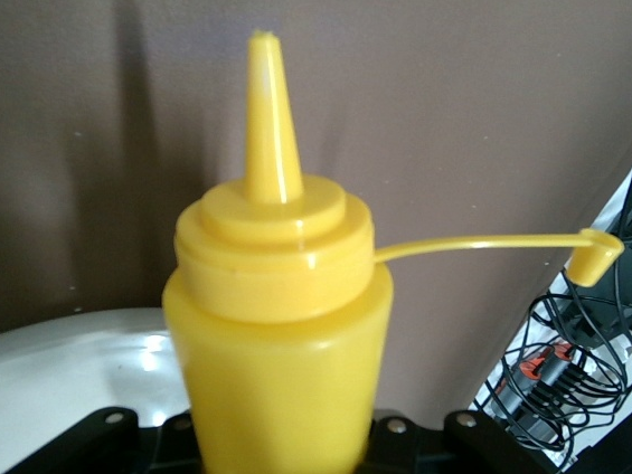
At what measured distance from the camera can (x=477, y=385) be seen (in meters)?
0.538

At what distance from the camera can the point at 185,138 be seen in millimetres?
144

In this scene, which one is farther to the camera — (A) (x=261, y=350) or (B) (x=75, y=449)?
(B) (x=75, y=449)

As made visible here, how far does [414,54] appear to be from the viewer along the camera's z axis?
0.171m

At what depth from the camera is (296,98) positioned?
0.156m

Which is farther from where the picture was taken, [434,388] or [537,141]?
[434,388]

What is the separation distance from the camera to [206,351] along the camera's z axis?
71mm

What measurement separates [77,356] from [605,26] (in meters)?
0.291

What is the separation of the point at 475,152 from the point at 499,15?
0.072 m

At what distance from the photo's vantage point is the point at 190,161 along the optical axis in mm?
150

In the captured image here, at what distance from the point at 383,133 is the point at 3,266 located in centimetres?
14.8

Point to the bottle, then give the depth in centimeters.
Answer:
[276, 332], 6.9 centimeters

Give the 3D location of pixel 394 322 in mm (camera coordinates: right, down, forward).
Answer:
(55, 60, 303)

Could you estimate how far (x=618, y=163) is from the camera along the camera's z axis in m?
0.340

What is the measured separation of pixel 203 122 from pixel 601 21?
0.704 feet

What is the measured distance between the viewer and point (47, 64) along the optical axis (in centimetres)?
11.3

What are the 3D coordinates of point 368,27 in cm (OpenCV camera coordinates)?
(1.9, -7.5, 15.3)
